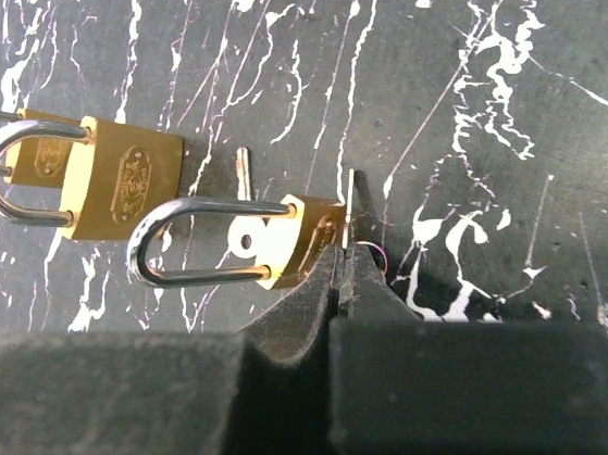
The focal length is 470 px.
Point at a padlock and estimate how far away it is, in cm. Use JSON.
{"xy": [124, 156], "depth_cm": 18.4}
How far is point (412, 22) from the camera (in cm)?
15.4
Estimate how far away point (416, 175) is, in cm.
15.0
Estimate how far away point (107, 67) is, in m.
0.244
